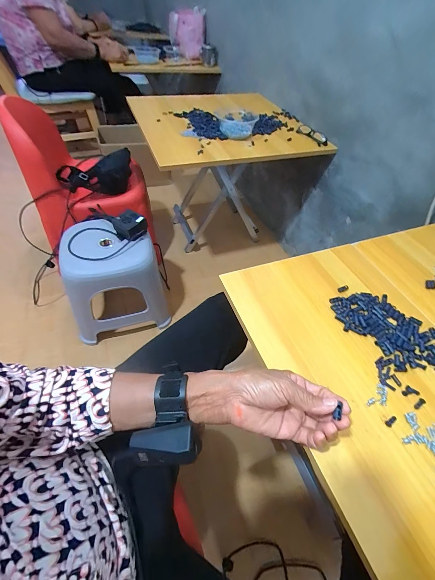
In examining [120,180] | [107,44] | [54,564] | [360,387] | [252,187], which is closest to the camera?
[54,564]

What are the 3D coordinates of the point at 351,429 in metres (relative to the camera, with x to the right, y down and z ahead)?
(0.160, 0.167, 0.320)

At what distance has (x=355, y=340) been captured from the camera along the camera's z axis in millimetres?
401

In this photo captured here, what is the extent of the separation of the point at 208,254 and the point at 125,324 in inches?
20.94

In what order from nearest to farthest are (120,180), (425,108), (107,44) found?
1. (425,108)
2. (120,180)
3. (107,44)

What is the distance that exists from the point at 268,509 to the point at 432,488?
0.510 meters

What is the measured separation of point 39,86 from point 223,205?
1248 mm

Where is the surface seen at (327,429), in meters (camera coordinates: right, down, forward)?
(0.109, 0.139, 0.266)

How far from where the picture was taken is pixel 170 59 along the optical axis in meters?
1.555

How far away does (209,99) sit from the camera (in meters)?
1.169

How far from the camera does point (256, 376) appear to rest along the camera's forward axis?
0.290 metres

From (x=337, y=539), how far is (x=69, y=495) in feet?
1.974

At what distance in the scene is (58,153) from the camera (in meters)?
0.989

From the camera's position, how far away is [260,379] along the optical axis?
0.287 metres

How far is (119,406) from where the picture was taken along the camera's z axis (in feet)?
0.963

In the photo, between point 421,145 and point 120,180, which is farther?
point 120,180

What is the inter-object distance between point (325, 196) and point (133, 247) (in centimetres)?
73.0

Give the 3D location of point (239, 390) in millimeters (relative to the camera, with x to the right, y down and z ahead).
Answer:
(23, 108, 287)

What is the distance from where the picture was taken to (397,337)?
40.5 centimetres

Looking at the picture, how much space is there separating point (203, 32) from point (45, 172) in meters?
1.614

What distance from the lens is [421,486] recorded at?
0.291 metres
